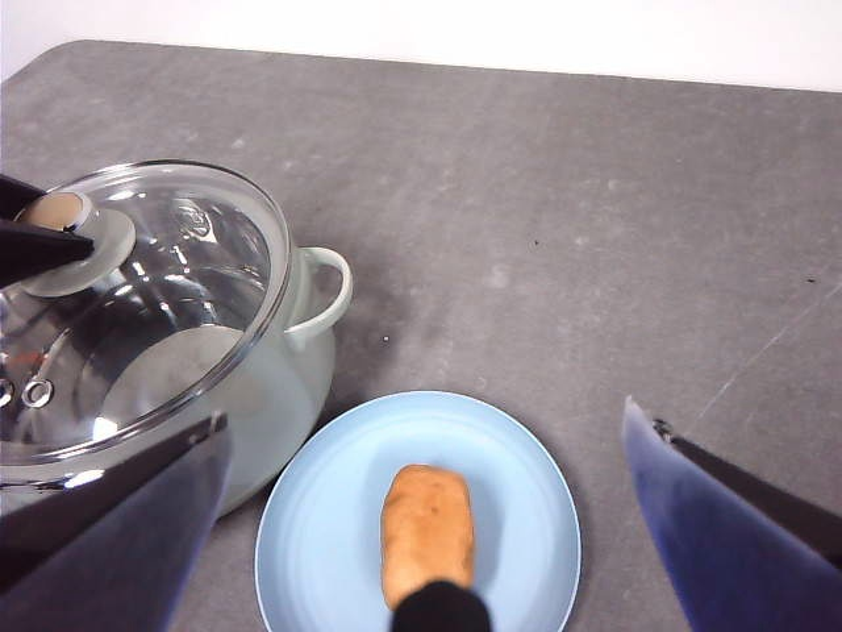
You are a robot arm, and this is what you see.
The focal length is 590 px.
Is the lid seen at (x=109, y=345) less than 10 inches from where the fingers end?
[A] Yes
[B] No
B
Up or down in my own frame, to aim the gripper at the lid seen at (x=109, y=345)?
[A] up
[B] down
B
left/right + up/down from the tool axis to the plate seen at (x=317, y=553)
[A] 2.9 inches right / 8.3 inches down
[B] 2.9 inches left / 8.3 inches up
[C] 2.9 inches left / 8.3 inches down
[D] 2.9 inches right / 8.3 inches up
C
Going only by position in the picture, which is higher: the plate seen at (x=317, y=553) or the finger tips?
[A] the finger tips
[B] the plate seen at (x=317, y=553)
A
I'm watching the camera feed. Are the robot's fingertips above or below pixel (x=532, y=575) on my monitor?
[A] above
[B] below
A
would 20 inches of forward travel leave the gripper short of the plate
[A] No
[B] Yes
A
